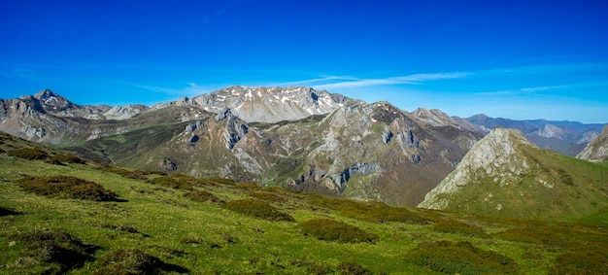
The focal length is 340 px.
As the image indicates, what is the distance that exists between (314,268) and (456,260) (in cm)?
1224

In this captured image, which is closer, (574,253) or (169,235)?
(169,235)

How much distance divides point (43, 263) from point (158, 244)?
7.19m

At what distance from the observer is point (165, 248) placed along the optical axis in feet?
70.1

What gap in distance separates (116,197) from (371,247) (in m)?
26.8

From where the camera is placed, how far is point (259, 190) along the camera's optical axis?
74.9m

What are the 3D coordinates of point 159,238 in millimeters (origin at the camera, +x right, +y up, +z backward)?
(-9983, -6991, -23547)

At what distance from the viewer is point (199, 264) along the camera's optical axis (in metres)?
20.0

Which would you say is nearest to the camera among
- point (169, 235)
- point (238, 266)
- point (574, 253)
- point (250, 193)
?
point (238, 266)

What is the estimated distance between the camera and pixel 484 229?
50469 mm

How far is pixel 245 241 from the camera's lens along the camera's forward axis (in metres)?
26.8

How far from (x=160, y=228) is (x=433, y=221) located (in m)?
44.4

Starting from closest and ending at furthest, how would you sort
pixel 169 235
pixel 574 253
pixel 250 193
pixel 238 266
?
pixel 238 266 → pixel 169 235 → pixel 574 253 → pixel 250 193

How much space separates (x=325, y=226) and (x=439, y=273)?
11609 mm

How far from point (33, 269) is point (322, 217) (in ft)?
111

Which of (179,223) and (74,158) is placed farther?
(74,158)

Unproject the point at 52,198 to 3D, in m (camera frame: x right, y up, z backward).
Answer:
(-22.58, -5.50, -30.59)

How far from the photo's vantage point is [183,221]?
98.4 ft

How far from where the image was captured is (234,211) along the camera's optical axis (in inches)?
1587

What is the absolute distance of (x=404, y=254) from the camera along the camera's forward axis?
96.2ft

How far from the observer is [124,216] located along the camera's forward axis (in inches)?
1104

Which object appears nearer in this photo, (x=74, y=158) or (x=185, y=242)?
(x=185, y=242)

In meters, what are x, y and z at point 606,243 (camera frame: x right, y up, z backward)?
(39.13, -13.69, -44.00)
